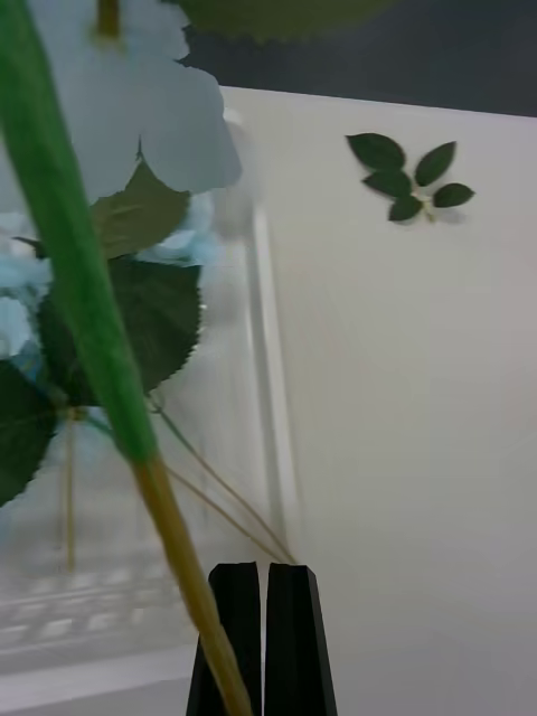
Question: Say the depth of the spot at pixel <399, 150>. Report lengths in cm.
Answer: 51.2

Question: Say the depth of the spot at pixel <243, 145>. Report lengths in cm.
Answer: 48.1

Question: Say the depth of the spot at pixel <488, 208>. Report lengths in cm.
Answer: 52.6

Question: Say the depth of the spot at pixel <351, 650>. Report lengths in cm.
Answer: 34.9

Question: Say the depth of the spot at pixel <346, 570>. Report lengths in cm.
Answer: 36.7

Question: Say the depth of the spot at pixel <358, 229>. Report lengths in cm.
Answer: 47.7

